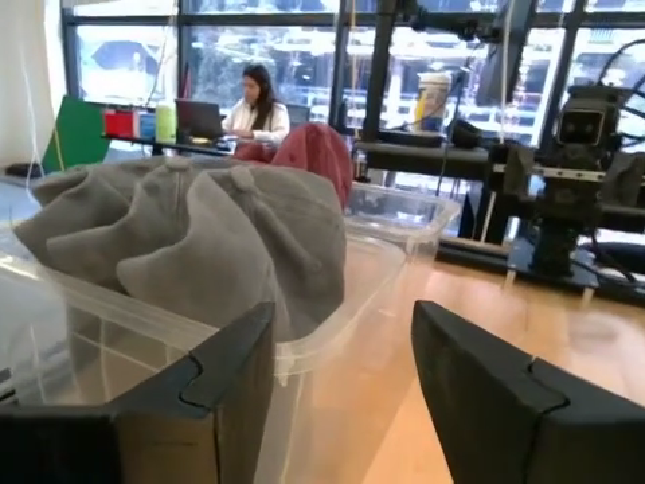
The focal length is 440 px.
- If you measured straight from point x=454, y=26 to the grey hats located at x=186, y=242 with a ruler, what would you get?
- ~119.1 cm.
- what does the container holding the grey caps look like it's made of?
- Clear plastic
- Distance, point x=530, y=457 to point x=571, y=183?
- ~56.8 cm.
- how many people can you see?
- There is one person in view.
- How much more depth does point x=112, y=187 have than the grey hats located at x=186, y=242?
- ~6.5 cm.
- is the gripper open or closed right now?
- The gripper is open.
